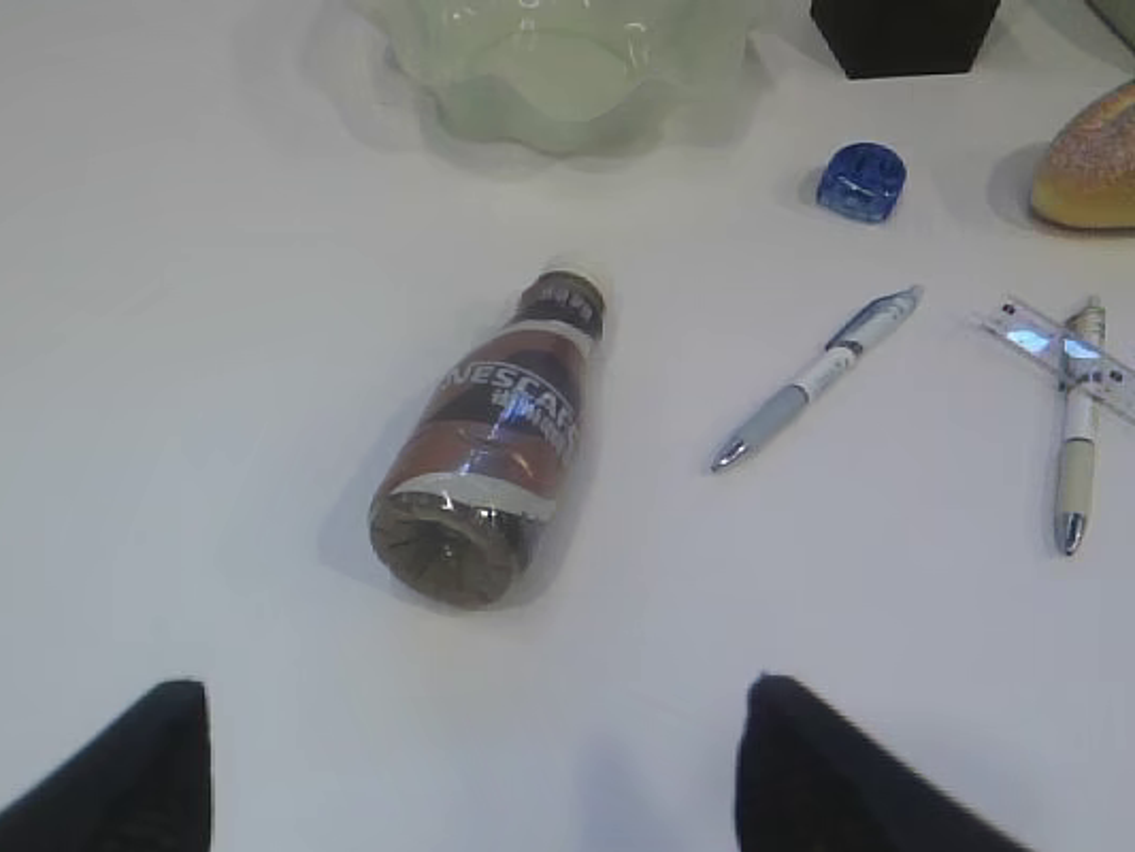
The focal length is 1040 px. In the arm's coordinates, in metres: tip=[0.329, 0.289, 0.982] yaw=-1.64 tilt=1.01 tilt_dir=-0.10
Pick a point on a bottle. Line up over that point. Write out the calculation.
Bottle: pixel (492, 435)
Where the gripper would land: below the picture
Gap right in the picture ~ 0.017 m
Gap up in the picture ~ 0.174 m
Picture right, in the arm's axes = (cos(yaw), sin(yaw)) = (cos(-1.64), sin(-1.64)) = (-0.069, -0.998)
Picture up, in the arm's axes = (-sin(yaw), cos(yaw)) = (0.998, -0.069)
Move = gap right * picture right + gap up * picture up = 0.017 * (-0.069, -0.998) + 0.174 * (0.998, -0.069) = (0.172, -0.029) m
Goal = tip + move = (0.329, 0.289) + (0.172, -0.029) = (0.501, 0.260) m
Distance to move = sqrt(0.172**2 + (-0.029)**2) = 0.174 m
Lined up to begin with (within 0.02 m)? 0.174 >= 0.02, so no
